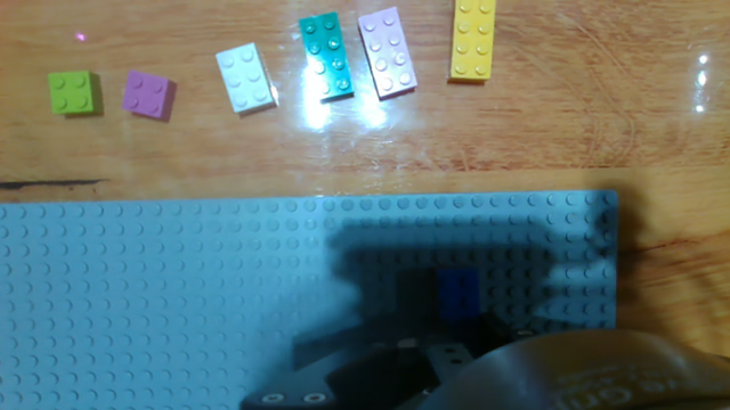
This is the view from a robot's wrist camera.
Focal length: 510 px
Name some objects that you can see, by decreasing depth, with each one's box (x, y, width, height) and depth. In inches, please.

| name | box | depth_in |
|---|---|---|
| light blue lego baseplate | [0, 191, 618, 219] | 8.6 |
| blue toy brick | [436, 268, 45, 54] | 8.3 |
| yellow toy brick | [449, 0, 47, 81] | 8.2 |
| purple toy brick | [358, 7, 59, 92] | 8.2 |
| teal toy brick | [299, 13, 55, 88] | 8.2 |
| white toy brick | [216, 43, 60, 71] | 8.2 |
| purple toy brick | [123, 71, 52, 50] | 8.2 |
| lime green toy brick | [48, 71, 55, 44] | 8.1 |

